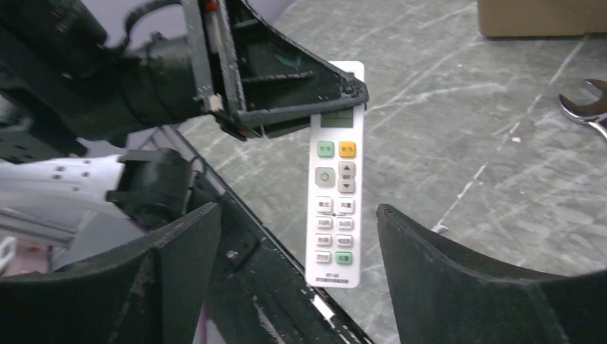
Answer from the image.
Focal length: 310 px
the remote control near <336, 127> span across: 3.3 cm.
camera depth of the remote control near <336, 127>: 20.2 cm.
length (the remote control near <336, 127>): 11.2 cm.
